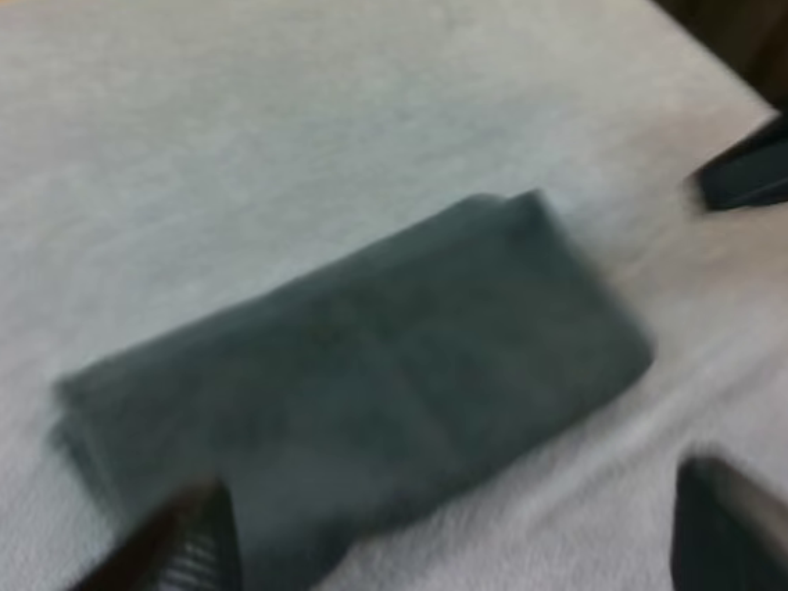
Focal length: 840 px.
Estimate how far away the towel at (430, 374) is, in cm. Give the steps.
Real span ≈ 27.8 cm
Opposite edges: (119, 512), (611, 295)
Span in pixels = √((611 − 119)² + (512 − 295)²) = 538 px
Distance from the camera = focal length × real span / span in pixels = 840 × 27.8 / 538 = 43.4 cm
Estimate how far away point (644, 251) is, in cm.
50.3
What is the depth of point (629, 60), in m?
0.609
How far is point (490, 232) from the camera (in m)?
0.485
